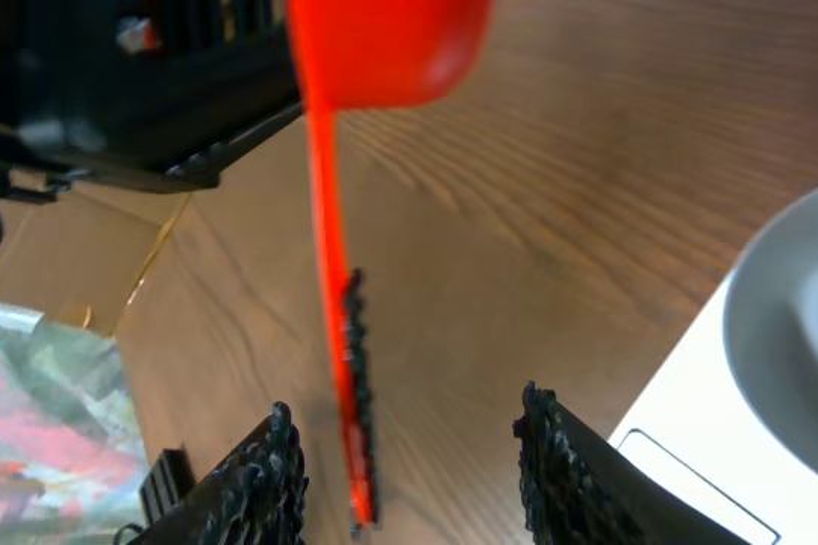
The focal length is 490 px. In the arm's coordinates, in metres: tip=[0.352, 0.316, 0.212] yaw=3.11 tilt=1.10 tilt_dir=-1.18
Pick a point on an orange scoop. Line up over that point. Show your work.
Orange scoop: pixel (387, 52)
Where the gripper would land: (670, 514)
Offset right in the picture ~ 0.029 m, after correcting for the viewing angle (in raw pixels, the point is left of the landing spot)
Offset up in the picture ~ 0.053 m
Picture right, in the arm's axes = (cos(yaw), sin(yaw)) = (cos(3.11), sin(3.11)) = (-1.000, 0.032)
Picture up, in the arm's axes = (-sin(yaw), cos(yaw)) = (-0.032, -1.000)
Move = offset right * picture right + offset up * picture up = 0.029 * (-1.000, 0.032) + 0.053 * (-0.032, -1.000) = (-0.031, -0.052) m
Goal = tip + move = (0.352, 0.316) + (-0.031, -0.052) = (0.321, 0.264) m
Length of the move = sqrt((-0.031)**2 + (-0.052)**2) = 0.061 m
Lined up before the move (within 0.02 m)? 0.061 >= 0.02, so no
